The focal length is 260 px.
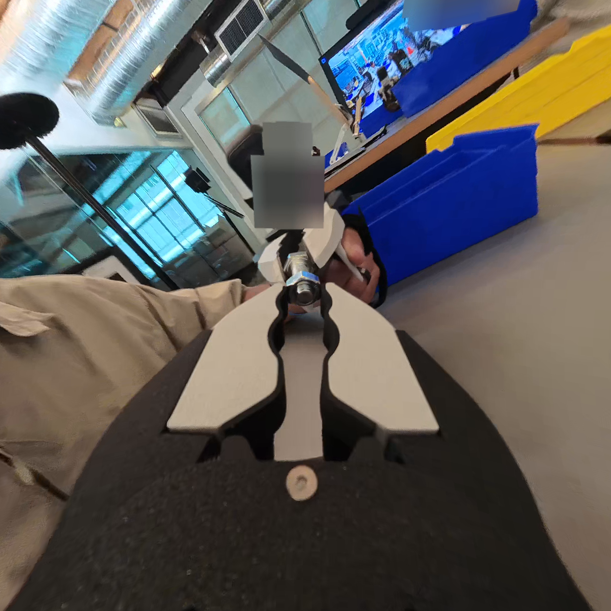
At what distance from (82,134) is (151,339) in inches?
144.42

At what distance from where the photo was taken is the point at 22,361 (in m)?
0.295

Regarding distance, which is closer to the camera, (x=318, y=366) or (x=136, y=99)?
(x=318, y=366)

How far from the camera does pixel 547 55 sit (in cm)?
67.5

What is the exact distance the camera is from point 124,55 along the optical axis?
8.457 feet

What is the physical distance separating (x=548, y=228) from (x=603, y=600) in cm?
32.3

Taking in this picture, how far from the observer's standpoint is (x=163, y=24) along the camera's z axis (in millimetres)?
2442

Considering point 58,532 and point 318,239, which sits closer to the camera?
point 58,532

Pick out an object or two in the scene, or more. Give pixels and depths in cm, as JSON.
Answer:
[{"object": "nut", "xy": [301, 277], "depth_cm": 13.0}]

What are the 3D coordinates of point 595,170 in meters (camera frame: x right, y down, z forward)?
(0.372, -0.174, 0.329)

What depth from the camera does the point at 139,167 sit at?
4.140 metres

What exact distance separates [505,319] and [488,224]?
163 millimetres

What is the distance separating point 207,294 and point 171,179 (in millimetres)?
5007

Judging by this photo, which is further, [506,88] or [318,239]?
[506,88]

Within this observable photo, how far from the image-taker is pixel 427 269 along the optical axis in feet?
1.219

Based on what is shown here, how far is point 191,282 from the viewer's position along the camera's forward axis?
455.1 centimetres

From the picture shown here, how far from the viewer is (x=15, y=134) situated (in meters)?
1.285

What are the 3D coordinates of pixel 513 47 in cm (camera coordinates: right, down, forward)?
(53.7, -66.7, 66.2)
